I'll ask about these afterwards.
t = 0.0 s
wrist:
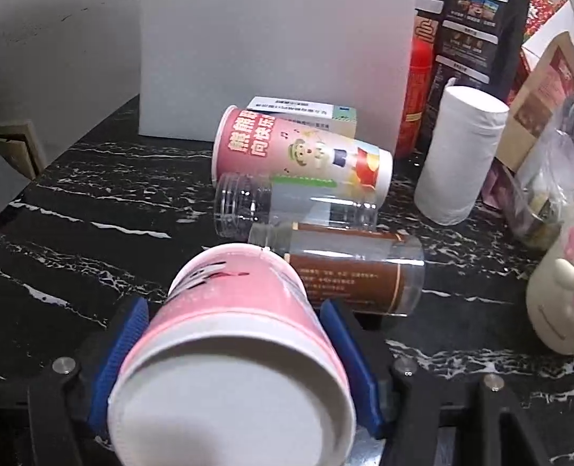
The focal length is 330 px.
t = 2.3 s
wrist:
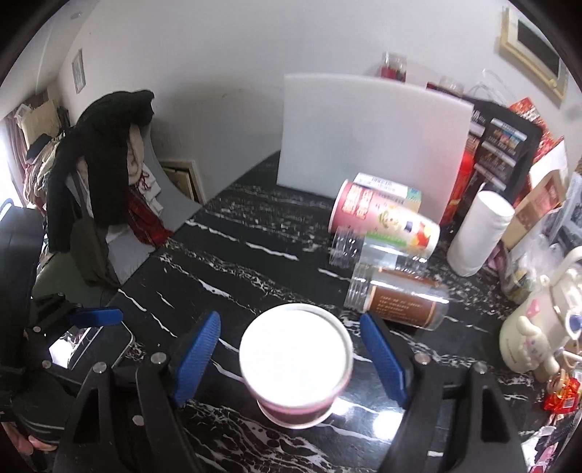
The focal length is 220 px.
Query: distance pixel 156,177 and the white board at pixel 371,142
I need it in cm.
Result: 86.9
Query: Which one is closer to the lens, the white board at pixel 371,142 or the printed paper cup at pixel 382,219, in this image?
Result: printed paper cup
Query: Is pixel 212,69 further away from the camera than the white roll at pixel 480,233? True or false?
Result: true
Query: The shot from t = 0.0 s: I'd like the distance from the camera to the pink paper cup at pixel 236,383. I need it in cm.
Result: 7.1
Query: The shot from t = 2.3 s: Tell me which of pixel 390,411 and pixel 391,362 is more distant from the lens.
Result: pixel 390,411
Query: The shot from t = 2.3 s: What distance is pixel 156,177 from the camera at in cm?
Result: 81.0
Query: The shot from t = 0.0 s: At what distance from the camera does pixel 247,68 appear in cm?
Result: 35.6
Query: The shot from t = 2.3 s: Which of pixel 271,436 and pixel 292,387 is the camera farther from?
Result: pixel 271,436
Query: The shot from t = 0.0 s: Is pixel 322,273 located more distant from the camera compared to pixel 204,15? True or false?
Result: false
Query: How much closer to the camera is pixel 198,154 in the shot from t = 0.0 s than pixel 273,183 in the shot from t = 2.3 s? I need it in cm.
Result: 10.1
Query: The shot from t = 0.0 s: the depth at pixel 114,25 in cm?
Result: 51.0
